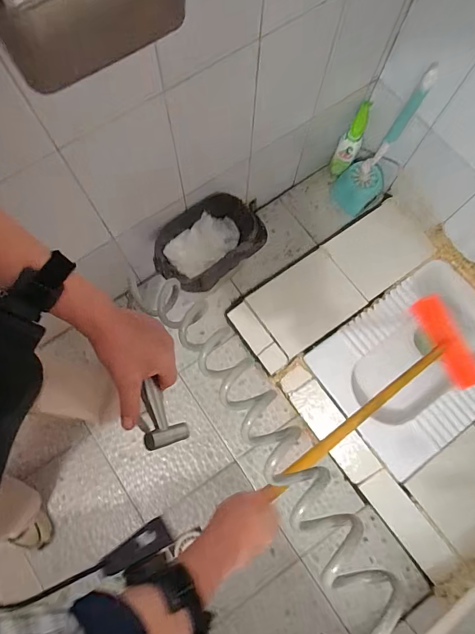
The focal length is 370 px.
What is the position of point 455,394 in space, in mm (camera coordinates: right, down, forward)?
(635, 227, 1100)

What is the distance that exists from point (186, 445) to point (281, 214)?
2.620 ft

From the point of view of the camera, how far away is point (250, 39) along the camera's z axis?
65.4 cm

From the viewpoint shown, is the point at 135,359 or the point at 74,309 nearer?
the point at 74,309

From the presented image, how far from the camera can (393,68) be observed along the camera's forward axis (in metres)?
0.99

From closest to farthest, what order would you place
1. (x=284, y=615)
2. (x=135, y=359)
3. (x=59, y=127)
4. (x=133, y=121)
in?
(x=135, y=359) < (x=59, y=127) < (x=133, y=121) < (x=284, y=615)

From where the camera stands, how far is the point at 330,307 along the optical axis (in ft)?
3.79

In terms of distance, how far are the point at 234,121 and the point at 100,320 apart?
2.002 feet

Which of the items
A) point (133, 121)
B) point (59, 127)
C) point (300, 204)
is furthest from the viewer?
point (300, 204)

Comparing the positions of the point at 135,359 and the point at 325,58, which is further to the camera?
the point at 325,58

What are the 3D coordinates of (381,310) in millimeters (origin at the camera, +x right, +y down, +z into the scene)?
(441, -20, 1154)

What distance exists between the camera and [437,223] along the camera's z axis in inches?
45.80

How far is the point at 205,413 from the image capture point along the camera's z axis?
3.614ft

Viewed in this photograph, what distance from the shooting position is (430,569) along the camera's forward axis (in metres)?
1.03

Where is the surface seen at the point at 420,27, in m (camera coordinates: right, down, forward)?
(0.440, -0.696, 0.919)

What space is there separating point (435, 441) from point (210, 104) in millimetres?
1040

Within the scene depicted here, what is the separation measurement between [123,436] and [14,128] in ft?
2.74

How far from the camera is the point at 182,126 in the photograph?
0.72 meters

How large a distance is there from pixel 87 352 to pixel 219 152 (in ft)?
1.89

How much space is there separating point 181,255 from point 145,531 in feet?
2.48

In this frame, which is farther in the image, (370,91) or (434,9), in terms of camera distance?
(370,91)

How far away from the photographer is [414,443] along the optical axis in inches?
42.08

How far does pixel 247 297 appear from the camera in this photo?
1.17 meters
